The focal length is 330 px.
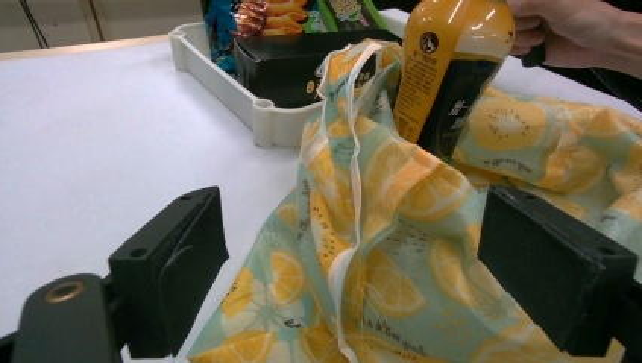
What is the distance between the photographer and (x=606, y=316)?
6.3 centimetres

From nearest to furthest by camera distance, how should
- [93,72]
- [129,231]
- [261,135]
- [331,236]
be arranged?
[331,236] → [129,231] → [261,135] → [93,72]

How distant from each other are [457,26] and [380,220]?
115mm

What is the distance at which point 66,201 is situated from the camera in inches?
8.26

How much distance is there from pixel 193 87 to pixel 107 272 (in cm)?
21.2

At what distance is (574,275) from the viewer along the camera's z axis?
0.211 ft

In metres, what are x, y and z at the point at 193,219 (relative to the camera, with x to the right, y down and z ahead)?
(-0.032, 0.009, 0.081)

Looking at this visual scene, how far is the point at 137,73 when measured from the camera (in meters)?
0.34

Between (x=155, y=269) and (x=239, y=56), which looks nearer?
(x=155, y=269)

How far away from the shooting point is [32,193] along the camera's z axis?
21.1 cm

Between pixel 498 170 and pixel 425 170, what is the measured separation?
15.7cm

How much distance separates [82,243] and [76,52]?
10.79 inches

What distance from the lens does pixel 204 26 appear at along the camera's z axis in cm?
36.5

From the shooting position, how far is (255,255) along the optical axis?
0.592 ft

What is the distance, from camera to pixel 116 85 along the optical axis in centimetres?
31.7

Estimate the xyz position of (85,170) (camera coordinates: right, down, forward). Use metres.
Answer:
(-0.167, -0.008, 0.232)

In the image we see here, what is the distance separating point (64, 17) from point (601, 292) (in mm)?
1571

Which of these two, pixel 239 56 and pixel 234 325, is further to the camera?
pixel 239 56

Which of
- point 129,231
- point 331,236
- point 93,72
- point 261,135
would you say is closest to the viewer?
point 331,236

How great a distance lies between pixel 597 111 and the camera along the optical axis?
21.9 centimetres

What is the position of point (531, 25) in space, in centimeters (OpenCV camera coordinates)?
(21.7, -16.1, 33.6)

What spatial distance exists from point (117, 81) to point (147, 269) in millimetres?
331

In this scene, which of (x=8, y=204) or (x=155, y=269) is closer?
(x=155, y=269)
